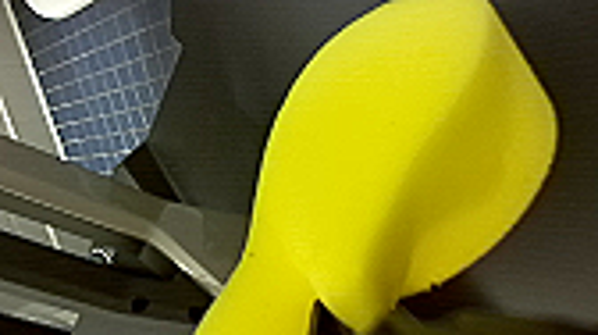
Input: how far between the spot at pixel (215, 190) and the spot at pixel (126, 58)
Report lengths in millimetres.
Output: Approx. 568 millimetres
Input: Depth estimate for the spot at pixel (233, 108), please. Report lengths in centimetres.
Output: Approx. 32.7 centimetres
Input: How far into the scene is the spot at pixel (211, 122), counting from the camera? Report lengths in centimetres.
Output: Approx. 35.4 centimetres
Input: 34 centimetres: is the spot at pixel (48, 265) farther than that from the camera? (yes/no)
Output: No
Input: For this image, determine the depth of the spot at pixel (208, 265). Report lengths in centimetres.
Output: Approx. 18.4 centimetres
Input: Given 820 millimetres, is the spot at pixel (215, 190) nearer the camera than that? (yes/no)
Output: Yes
